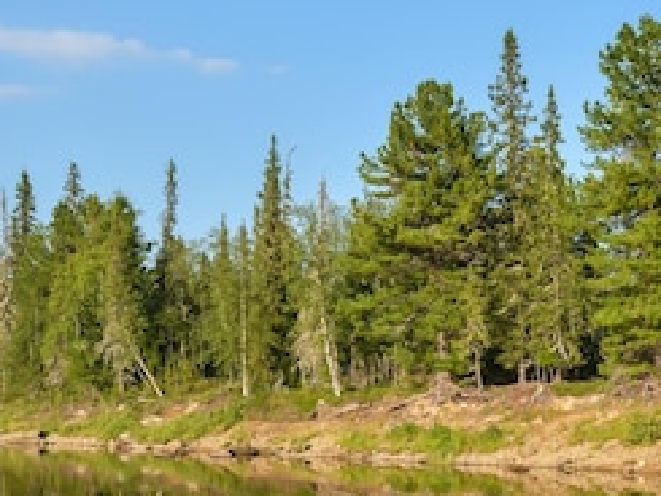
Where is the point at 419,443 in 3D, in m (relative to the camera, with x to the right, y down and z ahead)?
(5.19, 11.38, 62.19)

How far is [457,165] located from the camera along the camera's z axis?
235 feet

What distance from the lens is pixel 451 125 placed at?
71.5m

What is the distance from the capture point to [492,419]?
6072 cm

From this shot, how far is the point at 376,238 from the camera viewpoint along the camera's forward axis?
236 ft

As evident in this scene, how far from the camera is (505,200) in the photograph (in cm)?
7591

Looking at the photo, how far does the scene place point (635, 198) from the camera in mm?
57504

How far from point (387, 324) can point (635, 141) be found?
20.8 metres

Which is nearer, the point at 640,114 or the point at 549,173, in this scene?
the point at 640,114

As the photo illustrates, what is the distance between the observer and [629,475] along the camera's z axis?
164 feet

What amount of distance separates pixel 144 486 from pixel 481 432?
61.5 ft

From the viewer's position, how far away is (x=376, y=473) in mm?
55717

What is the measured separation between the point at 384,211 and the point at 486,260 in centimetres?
803

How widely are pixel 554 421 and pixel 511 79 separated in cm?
3063

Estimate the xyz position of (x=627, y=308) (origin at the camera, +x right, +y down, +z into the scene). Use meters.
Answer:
(15.61, 3.18, 56.30)

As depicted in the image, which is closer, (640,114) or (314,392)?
(640,114)

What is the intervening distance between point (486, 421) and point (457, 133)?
2040 centimetres

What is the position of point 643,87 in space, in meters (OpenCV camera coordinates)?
(17.20, -8.74, 60.02)

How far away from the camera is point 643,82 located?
197ft

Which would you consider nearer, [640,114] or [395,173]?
[640,114]

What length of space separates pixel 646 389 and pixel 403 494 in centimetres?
1693
